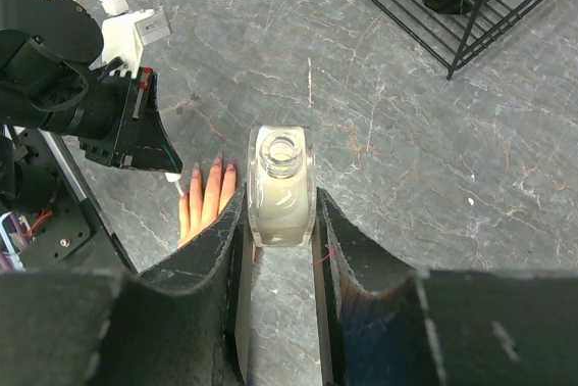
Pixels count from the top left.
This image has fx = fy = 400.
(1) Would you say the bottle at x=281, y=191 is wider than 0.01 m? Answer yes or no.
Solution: Yes.
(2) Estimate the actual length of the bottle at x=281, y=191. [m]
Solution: ~0.039 m.
